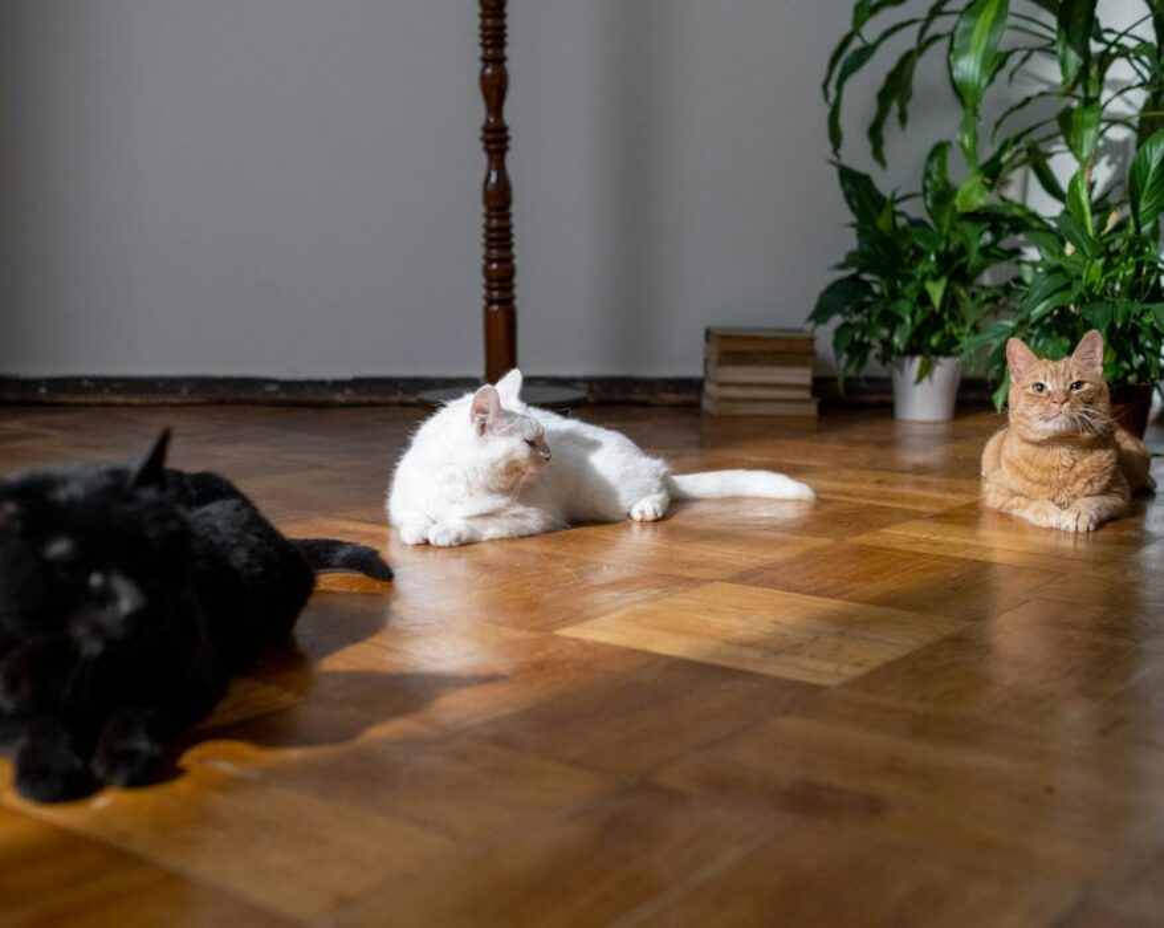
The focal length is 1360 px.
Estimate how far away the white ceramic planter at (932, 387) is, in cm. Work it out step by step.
Edges: (891, 377), (961, 377)
Actual span: about 19.8 cm
Span in the image = 961 - 891 = 70 px
Depth = focal length * actual span / span in the image = 1360 * 19.8 / 70 = 384.7 cm
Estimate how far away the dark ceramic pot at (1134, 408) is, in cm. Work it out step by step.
Edges: (1138, 385), (1138, 438)
Actual span: about 12.2 cm
Span in the image = 438 - 385 = 53 px
Depth = focal length * actual span / span in the image = 1360 * 12.2 / 53 = 313.1 cm
